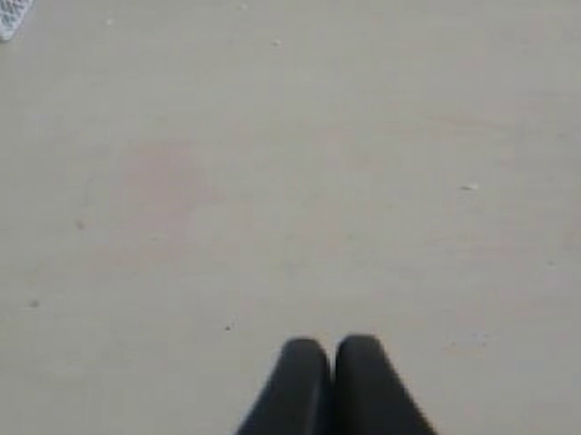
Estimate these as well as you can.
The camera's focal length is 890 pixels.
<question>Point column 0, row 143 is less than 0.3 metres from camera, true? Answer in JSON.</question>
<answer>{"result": false}</answer>
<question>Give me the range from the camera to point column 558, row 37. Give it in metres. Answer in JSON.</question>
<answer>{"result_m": 0.521}</answer>
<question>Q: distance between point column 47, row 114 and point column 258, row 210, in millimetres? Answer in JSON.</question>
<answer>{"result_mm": 162}</answer>
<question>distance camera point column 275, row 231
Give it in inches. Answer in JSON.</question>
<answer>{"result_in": 15.9}</answer>
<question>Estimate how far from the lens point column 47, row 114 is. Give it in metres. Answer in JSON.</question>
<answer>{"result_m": 0.509}</answer>
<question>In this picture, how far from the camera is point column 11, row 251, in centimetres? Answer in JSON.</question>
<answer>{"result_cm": 41.3}</answer>
